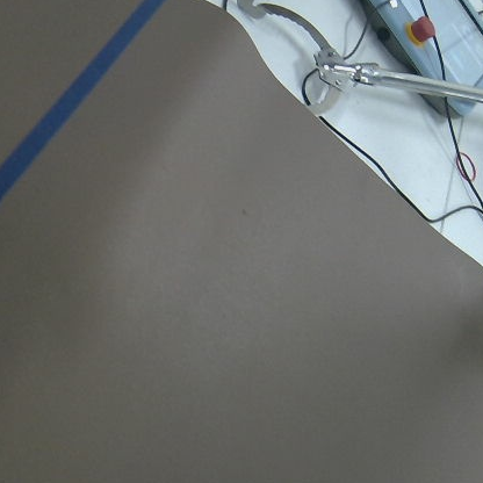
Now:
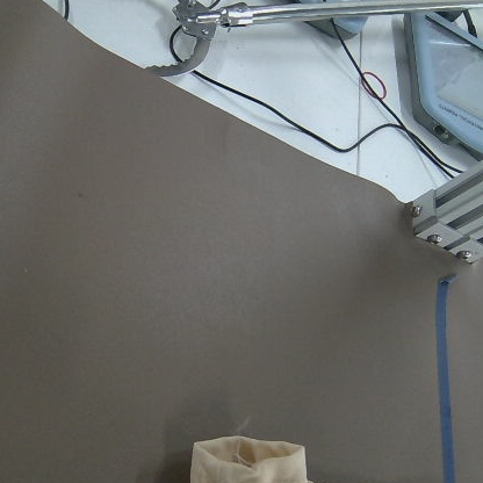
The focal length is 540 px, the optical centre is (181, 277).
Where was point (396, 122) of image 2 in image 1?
[479, 206]
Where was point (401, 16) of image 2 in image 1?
out of view
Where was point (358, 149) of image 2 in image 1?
[442, 222]
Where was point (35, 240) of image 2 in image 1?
[204, 241]
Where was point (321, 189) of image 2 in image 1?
[431, 256]
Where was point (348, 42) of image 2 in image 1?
[454, 122]
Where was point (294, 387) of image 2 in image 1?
[385, 430]
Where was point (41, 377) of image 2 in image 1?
[192, 364]
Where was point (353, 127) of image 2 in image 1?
[441, 200]
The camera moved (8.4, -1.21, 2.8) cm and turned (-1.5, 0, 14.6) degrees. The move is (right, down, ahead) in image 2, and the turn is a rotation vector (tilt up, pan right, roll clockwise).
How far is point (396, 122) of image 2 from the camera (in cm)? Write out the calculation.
Same point in image 1: (479, 206)
Lens distortion: small
Without the rotation = (479, 206) rotated by (1.5, 0, -14.6) degrees = (451, 118)
Parallax in x = 451 − 396 = 55 px
Pixels from centre = 451 − 181 = 270 px
Depth = (focal length × move right − pixels from centre × move ahead) ÷ parallax = (540 × 8.4 − 270 × 2.8) ÷ 55 = (4536 − 756) ÷ 55 = 3780 ÷ 55 = 68.7 cm
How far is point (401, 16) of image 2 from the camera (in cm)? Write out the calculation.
Same point in image 1: out of view, so can't triangulate
Depth ≈ 79.0 cm
